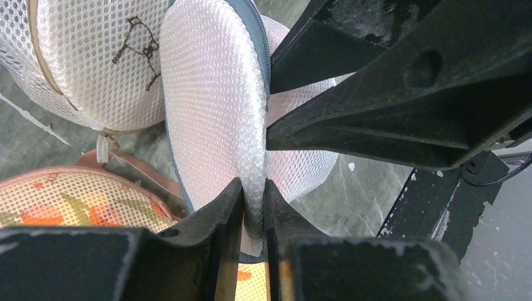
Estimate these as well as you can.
Q1. Find: distance between gripper tips and the bag at (x=80, y=45).
A1. Approximately 146 mm

